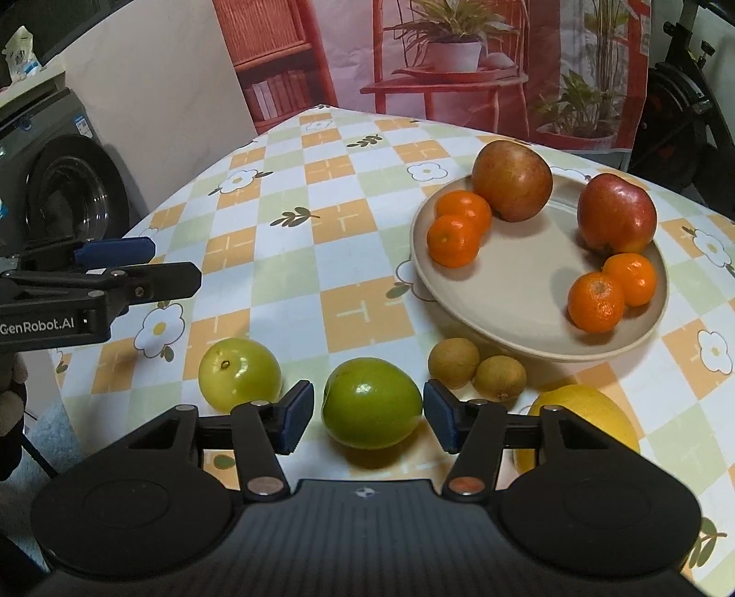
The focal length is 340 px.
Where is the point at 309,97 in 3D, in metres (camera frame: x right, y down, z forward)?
(-0.131, -0.487, 0.704)

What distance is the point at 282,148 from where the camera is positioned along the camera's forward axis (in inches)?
17.57

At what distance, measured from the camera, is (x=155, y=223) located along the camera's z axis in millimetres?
379

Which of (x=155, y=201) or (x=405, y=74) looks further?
(x=155, y=201)

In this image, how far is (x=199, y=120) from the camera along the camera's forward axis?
943mm

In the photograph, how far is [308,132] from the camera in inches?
18.52

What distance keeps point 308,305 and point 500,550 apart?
0.22 m

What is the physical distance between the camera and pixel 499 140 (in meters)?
0.23

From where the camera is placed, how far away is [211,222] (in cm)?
34.5

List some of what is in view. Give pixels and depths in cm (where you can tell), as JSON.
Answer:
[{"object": "plate", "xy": [519, 280], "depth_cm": 22.0}, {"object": "yellow-green fruit", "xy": [239, 373], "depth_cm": 16.6}, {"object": "yellow citrus", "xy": [576, 408]}, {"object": "green fruit", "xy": [371, 403], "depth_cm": 12.6}]

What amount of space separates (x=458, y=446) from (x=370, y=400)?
0.04 m

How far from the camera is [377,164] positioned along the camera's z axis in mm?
362

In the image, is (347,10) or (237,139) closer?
(347,10)

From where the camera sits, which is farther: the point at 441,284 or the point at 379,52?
the point at 379,52

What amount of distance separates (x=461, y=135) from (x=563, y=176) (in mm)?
178

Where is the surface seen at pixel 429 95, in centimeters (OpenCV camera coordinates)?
(16.3, -52.2, 74.1)

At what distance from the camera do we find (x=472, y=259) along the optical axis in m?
0.22

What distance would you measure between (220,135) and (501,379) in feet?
3.88
